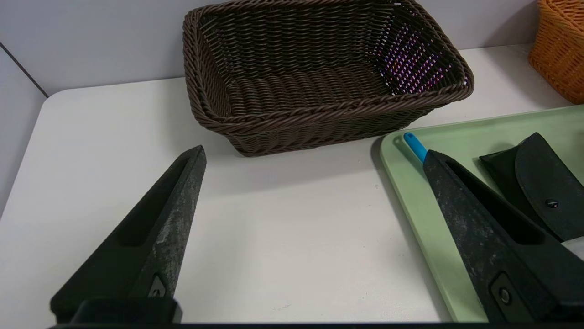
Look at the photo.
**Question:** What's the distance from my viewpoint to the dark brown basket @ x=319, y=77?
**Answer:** 43.2 centimetres

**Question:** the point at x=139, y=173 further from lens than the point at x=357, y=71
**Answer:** Nope

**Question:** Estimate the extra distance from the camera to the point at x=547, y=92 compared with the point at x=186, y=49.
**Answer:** 13.6 centimetres

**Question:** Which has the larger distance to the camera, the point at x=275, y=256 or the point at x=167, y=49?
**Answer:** The point at x=167, y=49

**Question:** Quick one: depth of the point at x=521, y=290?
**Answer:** 7.0 centimetres

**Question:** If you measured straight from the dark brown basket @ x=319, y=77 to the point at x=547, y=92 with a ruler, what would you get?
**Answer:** 35.6 centimetres

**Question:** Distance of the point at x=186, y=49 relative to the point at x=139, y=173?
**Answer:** 15.4 centimetres

